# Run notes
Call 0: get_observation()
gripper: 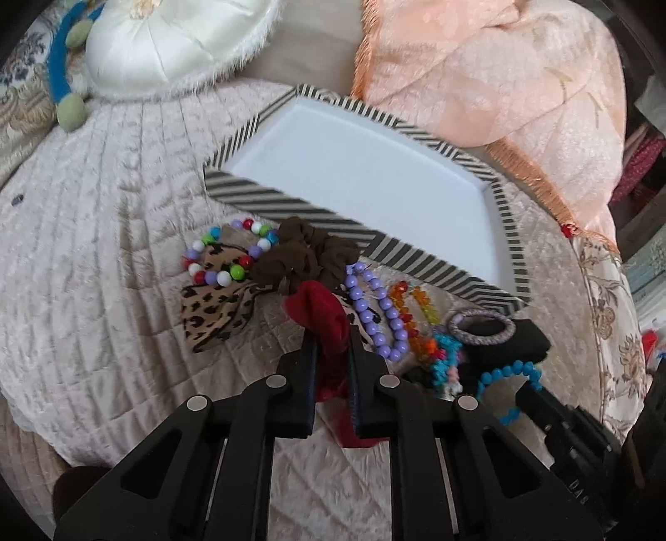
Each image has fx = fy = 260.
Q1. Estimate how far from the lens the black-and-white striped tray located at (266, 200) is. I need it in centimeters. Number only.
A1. 18.8

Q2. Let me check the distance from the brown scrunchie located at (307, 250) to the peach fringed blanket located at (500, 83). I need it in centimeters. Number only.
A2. 48.0

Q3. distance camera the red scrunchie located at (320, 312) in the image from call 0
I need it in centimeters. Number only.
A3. 10.6

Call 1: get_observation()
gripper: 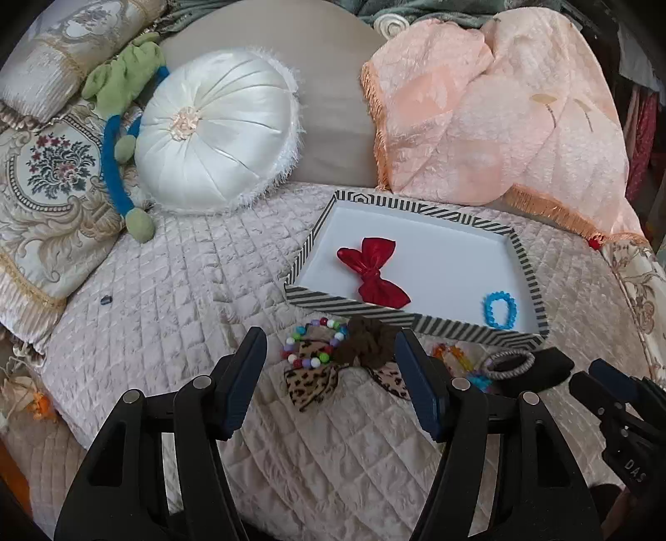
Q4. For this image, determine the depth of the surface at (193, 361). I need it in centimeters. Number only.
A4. 24.6

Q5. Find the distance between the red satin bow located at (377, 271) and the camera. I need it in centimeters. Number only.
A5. 31.2

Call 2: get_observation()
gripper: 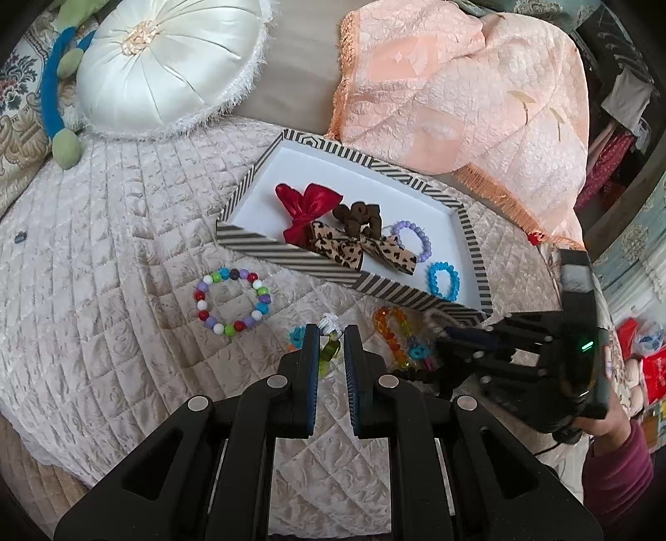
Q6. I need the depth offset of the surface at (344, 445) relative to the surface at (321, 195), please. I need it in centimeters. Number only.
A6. -11.6

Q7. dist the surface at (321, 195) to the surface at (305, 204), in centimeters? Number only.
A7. 2.5

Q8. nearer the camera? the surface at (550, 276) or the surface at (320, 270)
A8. surface at (320, 270)

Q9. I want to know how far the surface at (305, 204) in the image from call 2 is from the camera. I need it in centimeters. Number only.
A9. 28.0

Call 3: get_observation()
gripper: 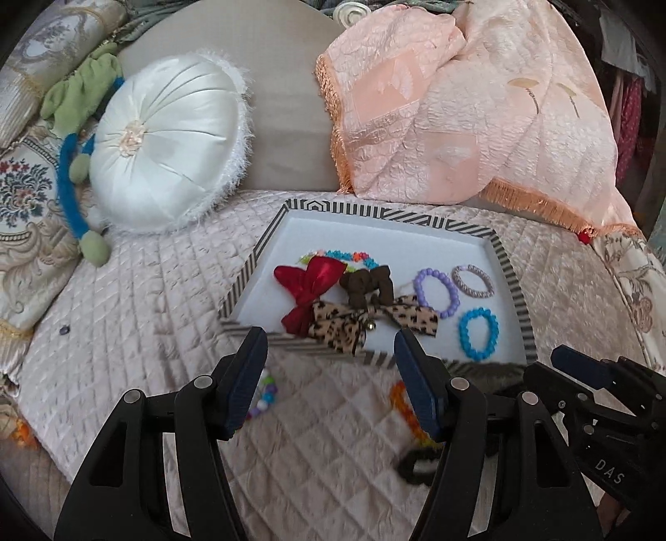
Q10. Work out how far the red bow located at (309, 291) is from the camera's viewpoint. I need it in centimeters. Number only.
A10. 26.7

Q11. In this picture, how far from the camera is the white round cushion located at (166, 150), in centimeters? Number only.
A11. 32.3

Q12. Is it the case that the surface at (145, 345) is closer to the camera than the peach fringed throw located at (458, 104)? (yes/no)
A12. Yes.

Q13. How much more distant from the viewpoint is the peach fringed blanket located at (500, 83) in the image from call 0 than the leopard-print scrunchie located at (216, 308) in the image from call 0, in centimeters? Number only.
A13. 13.8

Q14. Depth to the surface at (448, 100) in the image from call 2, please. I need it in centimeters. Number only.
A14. 38.3

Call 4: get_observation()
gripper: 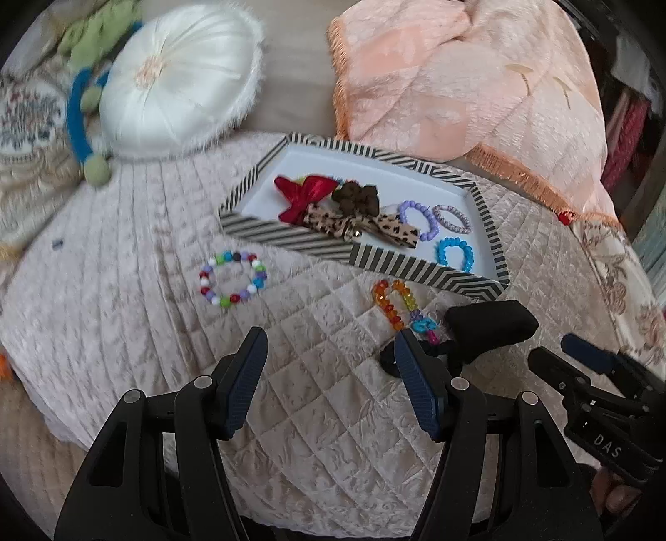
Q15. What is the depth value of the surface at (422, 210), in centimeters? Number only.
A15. 34.3

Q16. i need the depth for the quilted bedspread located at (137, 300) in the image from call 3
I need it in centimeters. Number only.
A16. 28.6

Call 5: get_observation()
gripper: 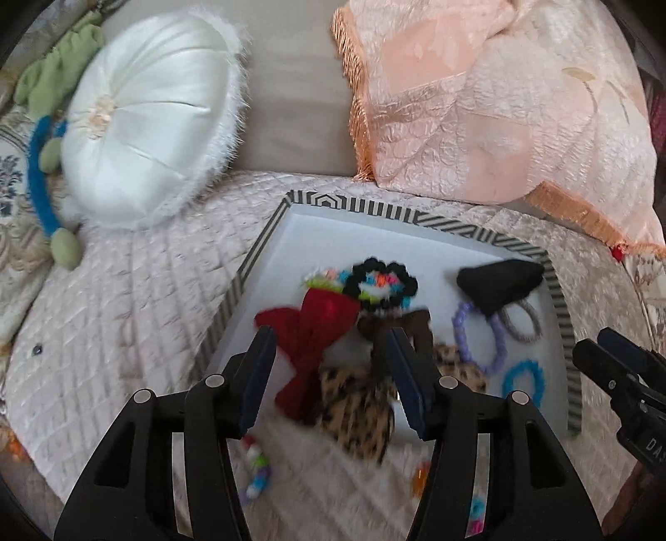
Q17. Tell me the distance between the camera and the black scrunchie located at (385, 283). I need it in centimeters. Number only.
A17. 22.7

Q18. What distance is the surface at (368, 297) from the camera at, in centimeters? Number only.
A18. 21.6

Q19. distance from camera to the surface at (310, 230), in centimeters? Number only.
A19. 28.9

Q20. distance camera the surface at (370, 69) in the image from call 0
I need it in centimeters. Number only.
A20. 33.0

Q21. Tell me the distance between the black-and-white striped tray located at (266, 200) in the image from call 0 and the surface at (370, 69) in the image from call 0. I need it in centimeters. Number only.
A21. 34.3

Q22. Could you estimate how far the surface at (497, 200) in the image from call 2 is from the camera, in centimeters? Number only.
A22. 52.1

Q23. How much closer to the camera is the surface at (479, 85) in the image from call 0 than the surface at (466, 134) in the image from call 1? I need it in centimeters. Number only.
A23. 10.3

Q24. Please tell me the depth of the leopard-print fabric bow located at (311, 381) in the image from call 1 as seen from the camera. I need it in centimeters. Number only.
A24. 22.9

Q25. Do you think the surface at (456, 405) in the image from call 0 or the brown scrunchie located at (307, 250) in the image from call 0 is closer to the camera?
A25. surface at (456, 405) in the image from call 0

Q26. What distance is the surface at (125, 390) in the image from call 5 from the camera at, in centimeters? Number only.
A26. 16.3

